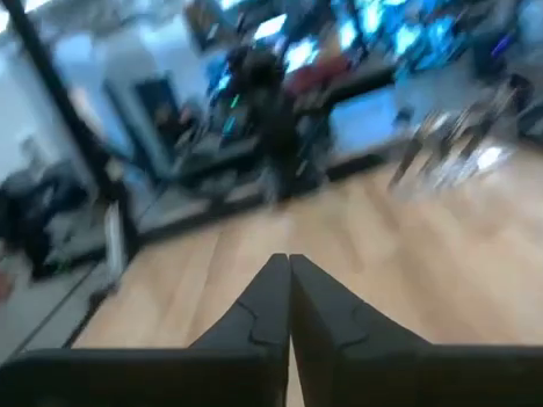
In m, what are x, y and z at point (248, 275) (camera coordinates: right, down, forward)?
(-0.032, 0.100, 0.522)

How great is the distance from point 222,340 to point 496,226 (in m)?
0.451

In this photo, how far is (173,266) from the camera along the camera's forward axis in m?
0.645

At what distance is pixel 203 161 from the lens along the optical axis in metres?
1.100

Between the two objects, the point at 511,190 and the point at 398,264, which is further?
the point at 511,190

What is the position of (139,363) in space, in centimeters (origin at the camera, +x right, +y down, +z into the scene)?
(-1.2, 1.5, 3.4)

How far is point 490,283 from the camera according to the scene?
353 millimetres

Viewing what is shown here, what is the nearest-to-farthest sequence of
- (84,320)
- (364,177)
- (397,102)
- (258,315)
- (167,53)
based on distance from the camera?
(258,315) < (84,320) < (364,177) < (397,102) < (167,53)

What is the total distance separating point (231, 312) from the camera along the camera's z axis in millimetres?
70

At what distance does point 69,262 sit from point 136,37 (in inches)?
168.12

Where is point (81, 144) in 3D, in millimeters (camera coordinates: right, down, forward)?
(-365, -114, 704)

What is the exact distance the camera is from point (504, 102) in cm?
51.4

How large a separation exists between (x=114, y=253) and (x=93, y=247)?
15.3 centimetres

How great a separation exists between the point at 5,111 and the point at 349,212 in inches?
171.95

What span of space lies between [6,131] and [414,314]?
14.869 ft

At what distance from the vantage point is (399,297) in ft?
1.238

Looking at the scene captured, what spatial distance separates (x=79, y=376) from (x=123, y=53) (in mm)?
4982

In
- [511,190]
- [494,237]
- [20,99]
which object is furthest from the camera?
[20,99]

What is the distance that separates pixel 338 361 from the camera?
62 mm

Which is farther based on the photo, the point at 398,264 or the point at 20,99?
the point at 20,99

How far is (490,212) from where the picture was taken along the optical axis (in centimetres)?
45.9

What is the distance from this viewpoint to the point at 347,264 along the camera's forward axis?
1.520 feet

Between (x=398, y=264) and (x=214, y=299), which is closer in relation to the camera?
(x=398, y=264)
